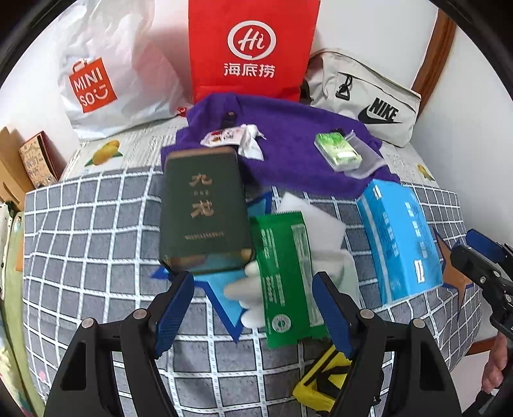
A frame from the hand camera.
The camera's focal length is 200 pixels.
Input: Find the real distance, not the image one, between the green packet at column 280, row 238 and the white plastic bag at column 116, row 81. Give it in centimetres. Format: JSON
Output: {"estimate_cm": 33.3}
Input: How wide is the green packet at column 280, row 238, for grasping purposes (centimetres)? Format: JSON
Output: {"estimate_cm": 4.7}
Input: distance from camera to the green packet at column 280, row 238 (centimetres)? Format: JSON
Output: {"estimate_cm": 18.2}
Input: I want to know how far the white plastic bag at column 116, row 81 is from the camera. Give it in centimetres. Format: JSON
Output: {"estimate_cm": 18.9}
